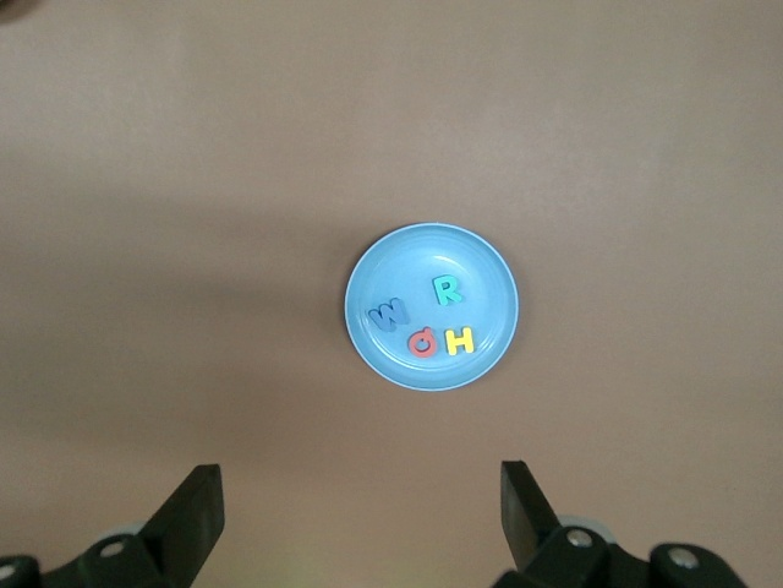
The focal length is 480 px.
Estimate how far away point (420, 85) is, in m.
0.51
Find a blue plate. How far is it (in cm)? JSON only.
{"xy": [431, 297], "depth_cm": 55.8}
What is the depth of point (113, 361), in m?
0.61
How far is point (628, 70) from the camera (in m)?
0.49
